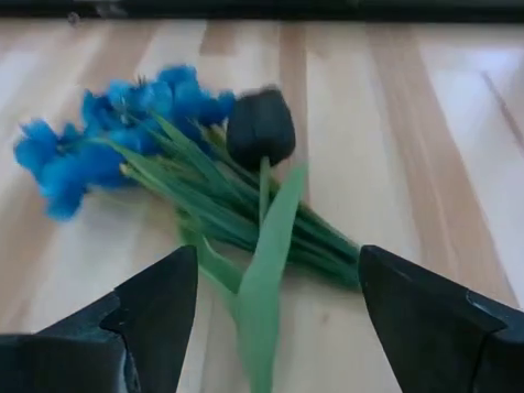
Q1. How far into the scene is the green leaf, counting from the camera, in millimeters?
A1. 148 mm

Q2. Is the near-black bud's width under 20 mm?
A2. No

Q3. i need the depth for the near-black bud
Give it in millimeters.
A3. 177 mm

